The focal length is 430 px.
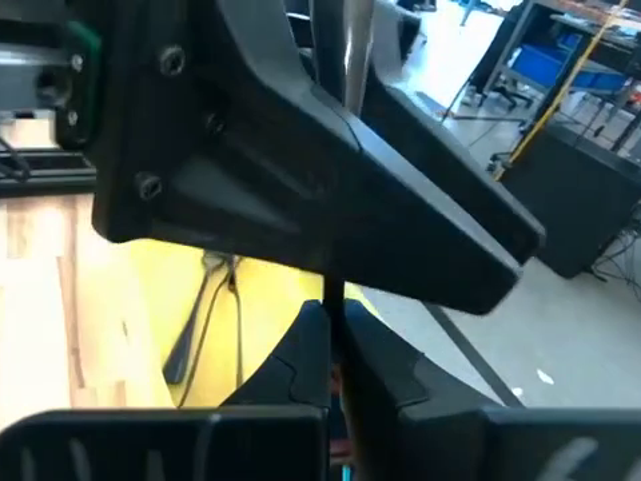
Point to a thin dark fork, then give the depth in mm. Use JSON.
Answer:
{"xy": [347, 39], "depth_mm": 89}

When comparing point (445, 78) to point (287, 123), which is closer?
point (287, 123)

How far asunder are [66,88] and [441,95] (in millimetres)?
3974

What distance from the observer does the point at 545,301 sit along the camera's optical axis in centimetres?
195.6

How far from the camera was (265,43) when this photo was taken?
0.08 meters

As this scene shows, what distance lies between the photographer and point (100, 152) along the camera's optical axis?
0.09m

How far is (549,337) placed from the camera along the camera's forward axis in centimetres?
177.7

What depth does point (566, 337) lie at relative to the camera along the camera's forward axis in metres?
1.80

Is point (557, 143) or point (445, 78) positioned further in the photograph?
point (445, 78)

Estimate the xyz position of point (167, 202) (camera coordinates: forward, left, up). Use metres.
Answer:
(0.096, 0.035, 0.009)

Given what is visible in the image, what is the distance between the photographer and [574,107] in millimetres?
3502

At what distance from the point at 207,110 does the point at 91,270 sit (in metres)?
0.38

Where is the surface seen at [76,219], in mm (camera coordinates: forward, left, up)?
(451, 264, 23)

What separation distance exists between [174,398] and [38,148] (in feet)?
1.20

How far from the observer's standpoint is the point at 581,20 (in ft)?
7.55

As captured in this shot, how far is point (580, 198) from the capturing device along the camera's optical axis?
1.97m

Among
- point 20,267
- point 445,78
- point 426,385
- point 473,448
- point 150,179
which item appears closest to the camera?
point 473,448

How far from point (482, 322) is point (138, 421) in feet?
6.09
